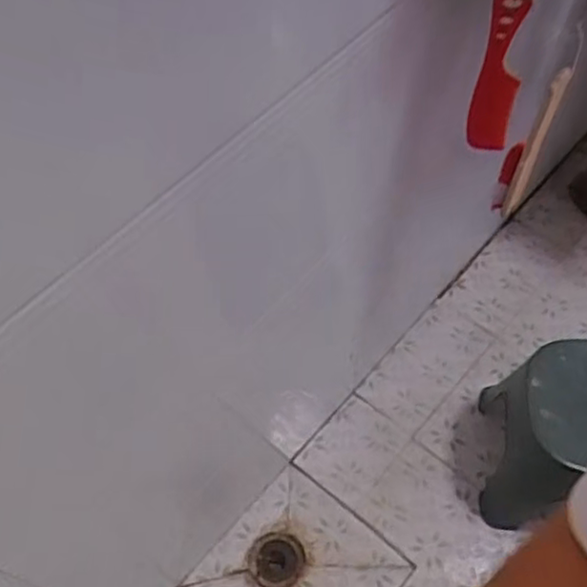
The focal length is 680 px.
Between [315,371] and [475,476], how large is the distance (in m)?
0.398

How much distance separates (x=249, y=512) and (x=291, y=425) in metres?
0.197

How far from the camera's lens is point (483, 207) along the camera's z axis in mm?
1521

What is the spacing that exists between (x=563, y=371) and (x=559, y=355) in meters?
0.029

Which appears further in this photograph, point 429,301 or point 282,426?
point 429,301

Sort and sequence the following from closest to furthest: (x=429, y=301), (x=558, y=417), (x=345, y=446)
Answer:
1. (x=558, y=417)
2. (x=345, y=446)
3. (x=429, y=301)

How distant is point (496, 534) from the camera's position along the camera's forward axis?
1312 mm

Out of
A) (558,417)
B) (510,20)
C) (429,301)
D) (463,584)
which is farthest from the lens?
(429,301)

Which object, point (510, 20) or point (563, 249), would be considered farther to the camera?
point (563, 249)

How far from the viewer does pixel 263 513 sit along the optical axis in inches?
52.87

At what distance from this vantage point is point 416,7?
695mm

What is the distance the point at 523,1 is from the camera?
0.685 m

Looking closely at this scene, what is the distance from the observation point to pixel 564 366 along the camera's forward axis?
46.34 inches

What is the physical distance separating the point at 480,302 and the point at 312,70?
109.9 cm

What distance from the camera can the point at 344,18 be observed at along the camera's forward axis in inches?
22.81

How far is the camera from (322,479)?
1.379 m

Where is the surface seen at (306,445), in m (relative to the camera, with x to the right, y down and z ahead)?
(0.028, 0.316, 1.417)

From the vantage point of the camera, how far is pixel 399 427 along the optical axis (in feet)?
4.759

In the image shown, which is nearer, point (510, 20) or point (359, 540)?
point (510, 20)

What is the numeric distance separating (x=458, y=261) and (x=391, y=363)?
308 millimetres

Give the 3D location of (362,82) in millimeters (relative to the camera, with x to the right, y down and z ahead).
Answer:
(73, -224, 728)

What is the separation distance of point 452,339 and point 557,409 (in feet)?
1.368

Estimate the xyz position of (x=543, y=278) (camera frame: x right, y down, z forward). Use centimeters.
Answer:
(59.7, -3.6, 162.9)
